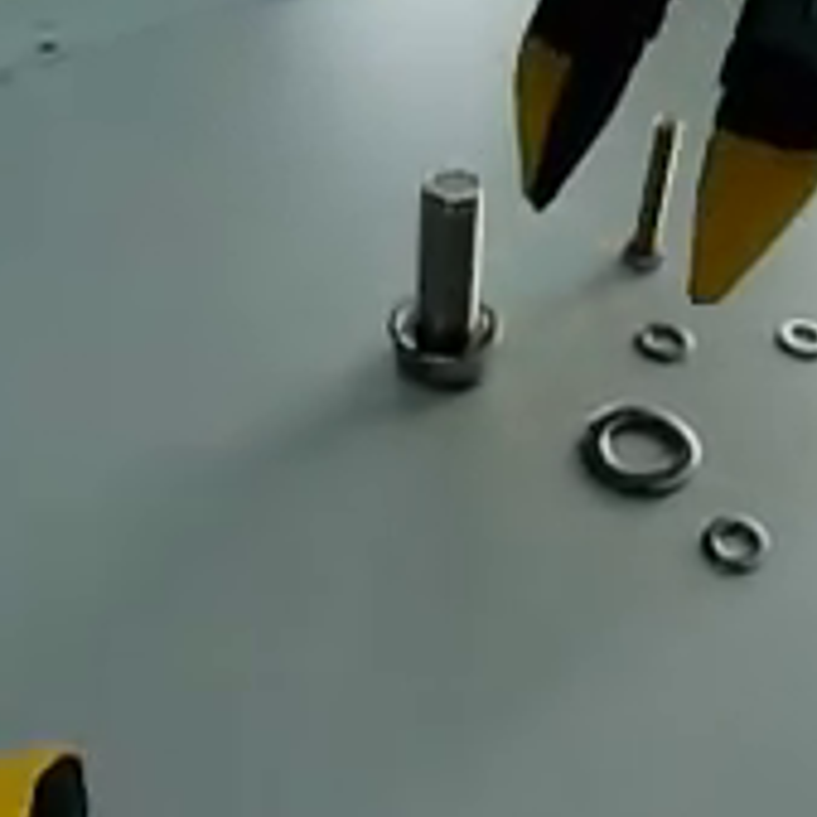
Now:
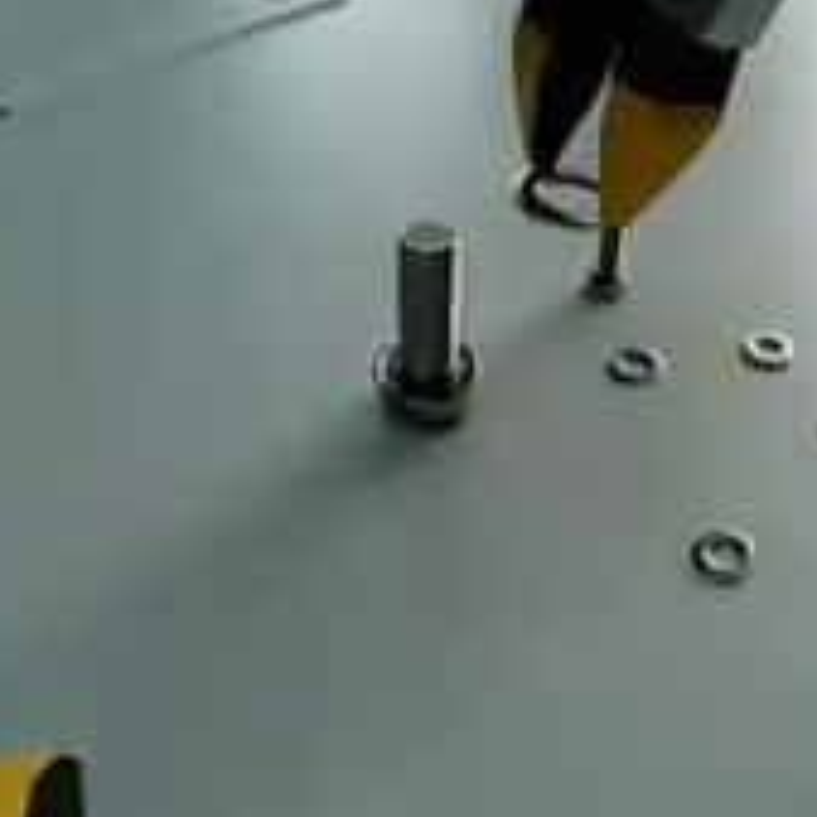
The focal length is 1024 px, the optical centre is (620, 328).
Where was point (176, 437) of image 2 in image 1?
[183, 374]
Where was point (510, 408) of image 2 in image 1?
[530, 374]
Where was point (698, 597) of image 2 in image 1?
[709, 583]
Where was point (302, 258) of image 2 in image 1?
[334, 209]
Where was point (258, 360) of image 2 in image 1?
[277, 305]
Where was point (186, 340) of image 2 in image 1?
[205, 280]
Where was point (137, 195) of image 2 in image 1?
[175, 137]
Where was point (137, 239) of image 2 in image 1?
[170, 178]
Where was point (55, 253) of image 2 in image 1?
[86, 187]
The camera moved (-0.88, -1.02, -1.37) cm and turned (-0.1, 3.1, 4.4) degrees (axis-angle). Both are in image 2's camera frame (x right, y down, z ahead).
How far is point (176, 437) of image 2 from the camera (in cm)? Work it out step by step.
Match in image 1: (183, 374)
Lens distortion: too large to triangulate
Depth by eye ≈ 30.9 cm
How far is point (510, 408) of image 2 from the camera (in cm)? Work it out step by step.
Match in image 1: (530, 374)
Lens distortion: small
With the camera's turn undone = (530, 374) rotated by (0.1, -3.1, -4.4) degrees = (478, 381)
Shift in x = 478 - 510 = -32 px
Pixels from centre = 478 - 620 = -142 px
Depth = (focal length × move right - pixels from centre × move ahead) / shift = (1024 × (-0.88) - (-142) × (-1.37)) / (-32) = (-901.12 - 194.54) / (-32) = -1095.66 / (-32) = 34.2 cm
